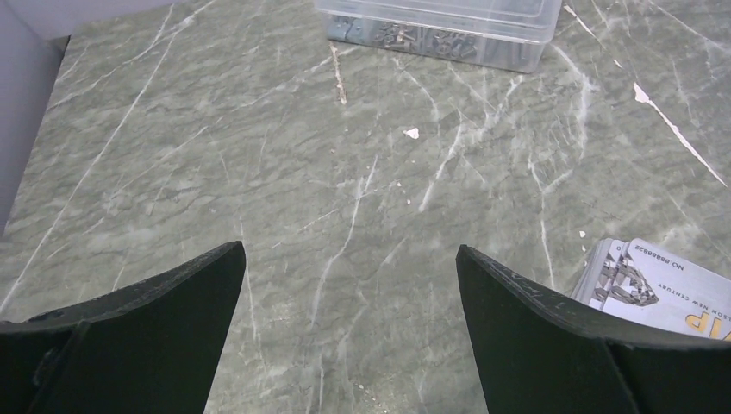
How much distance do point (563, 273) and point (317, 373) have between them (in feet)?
0.509

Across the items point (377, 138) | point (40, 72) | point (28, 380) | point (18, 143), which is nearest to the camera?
point (28, 380)

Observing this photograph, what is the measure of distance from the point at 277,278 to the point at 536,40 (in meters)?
0.255

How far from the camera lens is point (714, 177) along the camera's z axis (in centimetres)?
24.2

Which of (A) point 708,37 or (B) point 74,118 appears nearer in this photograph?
(A) point 708,37

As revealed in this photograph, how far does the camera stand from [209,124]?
1.040ft

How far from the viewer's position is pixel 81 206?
287mm

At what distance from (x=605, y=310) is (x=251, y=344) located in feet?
0.653

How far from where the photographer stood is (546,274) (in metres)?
0.222

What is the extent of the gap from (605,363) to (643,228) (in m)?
0.219

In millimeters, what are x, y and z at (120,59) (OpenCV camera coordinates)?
(-251, -153, 378)

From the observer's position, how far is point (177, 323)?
0.320 feet

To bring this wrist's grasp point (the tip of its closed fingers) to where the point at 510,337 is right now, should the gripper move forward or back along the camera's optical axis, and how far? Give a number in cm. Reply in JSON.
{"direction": "back", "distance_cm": 5.4}

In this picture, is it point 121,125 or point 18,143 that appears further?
point 18,143

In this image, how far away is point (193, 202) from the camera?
277 millimetres

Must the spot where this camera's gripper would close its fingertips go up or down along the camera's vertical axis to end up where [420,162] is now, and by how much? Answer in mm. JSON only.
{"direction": "up", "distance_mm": 52}

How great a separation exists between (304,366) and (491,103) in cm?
23.6

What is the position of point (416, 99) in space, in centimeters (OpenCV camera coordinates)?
(4.3, -9.0, 30.5)

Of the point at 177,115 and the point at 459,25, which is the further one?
the point at 177,115

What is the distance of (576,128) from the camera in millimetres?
274

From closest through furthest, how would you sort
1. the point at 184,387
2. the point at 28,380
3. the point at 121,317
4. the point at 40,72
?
the point at 28,380, the point at 121,317, the point at 184,387, the point at 40,72

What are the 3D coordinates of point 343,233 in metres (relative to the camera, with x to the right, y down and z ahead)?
(-0.014, 0.016, 0.250)

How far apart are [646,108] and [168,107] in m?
0.393

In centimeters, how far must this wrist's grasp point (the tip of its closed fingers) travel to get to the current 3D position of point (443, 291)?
9.7

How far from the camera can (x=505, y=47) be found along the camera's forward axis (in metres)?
0.292

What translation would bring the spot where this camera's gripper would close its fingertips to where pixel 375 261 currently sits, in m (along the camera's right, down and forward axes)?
(0.013, 0.016, 0.089)

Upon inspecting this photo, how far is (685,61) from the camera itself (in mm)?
295
